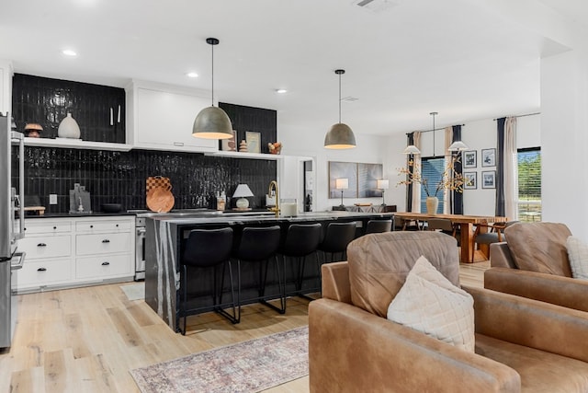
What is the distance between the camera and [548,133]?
13.4 ft

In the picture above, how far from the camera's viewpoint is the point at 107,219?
16.8 feet

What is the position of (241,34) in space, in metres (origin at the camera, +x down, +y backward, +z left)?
(-1.57, -3.83, 0.51)

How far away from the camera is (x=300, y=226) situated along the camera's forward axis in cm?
381

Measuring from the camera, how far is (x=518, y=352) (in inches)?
71.4

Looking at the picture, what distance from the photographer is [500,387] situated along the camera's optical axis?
122 centimetres

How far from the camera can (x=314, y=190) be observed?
9453 millimetres

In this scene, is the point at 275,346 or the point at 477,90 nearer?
the point at 275,346

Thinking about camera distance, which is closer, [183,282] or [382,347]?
[382,347]

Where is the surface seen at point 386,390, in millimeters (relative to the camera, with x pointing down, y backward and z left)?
(766, -1555, -365)

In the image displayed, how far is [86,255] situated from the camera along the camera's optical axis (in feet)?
16.4

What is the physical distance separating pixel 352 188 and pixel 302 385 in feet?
26.1

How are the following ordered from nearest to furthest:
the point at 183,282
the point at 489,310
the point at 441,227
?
the point at 489,310, the point at 183,282, the point at 441,227

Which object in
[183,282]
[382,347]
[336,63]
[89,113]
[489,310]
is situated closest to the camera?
[382,347]

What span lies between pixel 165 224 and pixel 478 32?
3.44 m

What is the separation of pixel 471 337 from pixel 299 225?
2.36 meters

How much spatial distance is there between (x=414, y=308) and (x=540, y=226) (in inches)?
71.7

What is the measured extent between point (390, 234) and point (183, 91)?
459cm

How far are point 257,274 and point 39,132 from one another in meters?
3.47

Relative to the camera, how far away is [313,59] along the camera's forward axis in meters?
4.58

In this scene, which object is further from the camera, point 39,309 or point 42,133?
point 42,133

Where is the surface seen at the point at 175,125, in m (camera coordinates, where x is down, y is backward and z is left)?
(-1.03, -5.70, 1.71)

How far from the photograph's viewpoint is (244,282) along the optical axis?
4055 millimetres
